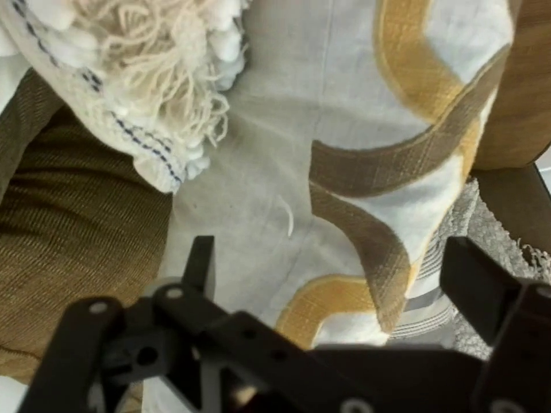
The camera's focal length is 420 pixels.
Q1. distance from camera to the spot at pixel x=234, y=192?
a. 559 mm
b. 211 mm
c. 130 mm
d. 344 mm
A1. b

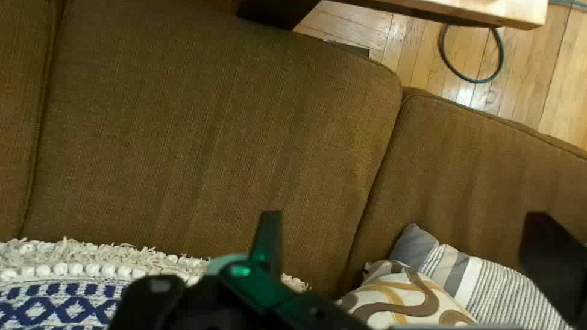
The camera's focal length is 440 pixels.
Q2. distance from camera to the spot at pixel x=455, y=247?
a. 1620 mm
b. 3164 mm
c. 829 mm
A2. c

